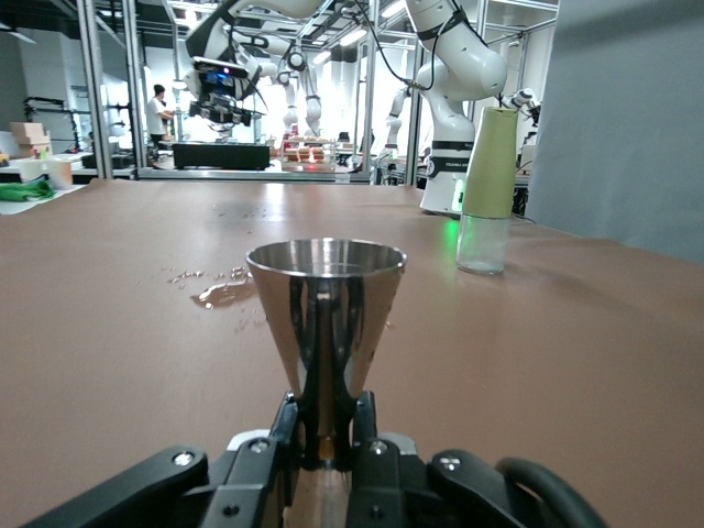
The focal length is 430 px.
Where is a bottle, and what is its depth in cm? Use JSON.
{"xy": [487, 202], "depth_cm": 60.1}
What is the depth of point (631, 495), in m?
0.234
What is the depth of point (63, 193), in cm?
127.0
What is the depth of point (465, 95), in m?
1.044
